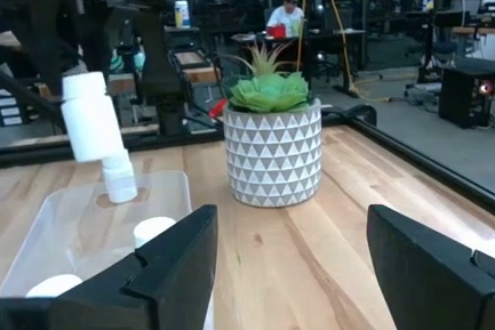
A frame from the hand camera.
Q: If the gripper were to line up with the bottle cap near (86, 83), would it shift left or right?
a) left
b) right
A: a)
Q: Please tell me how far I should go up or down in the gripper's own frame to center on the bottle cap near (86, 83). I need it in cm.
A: 1.1 cm up
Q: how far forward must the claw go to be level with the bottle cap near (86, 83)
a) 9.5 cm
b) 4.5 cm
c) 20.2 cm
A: c)
